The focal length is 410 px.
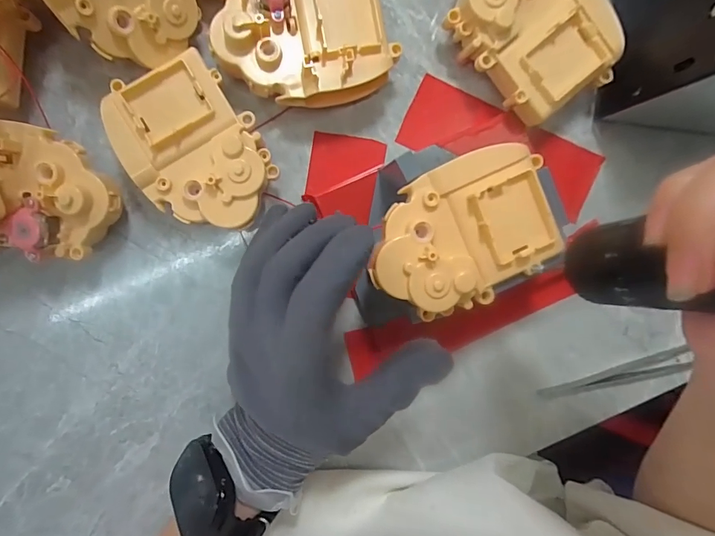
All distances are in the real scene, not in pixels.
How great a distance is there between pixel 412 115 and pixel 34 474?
1.110 ft

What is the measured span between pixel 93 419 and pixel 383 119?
0.269 meters

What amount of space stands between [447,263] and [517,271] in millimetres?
40

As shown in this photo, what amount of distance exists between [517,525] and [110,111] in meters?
0.307

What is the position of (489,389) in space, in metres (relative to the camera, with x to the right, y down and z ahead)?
(0.087, 0.082, 0.291)

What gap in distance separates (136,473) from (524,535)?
0.232 meters

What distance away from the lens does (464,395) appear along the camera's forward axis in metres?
0.289

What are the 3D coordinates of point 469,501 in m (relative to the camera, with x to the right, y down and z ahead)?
(0.063, 0.134, 0.246)

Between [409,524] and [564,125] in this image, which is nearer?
[409,524]

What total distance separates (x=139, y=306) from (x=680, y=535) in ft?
1.018

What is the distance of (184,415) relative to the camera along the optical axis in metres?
0.260

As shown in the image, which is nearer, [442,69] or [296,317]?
[296,317]

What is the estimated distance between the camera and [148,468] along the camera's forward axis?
0.259 m

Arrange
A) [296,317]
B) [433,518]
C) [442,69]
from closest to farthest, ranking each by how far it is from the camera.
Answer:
[296,317] < [433,518] < [442,69]

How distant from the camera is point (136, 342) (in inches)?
9.87

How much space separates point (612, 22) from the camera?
0.833 feet

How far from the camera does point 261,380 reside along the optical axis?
0.188 meters

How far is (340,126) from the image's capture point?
26.4cm

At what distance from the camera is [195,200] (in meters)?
0.222

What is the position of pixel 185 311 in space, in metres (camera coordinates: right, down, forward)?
(-0.111, 0.028, 0.256)

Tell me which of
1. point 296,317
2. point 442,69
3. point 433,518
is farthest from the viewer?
point 442,69

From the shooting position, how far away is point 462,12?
0.808ft
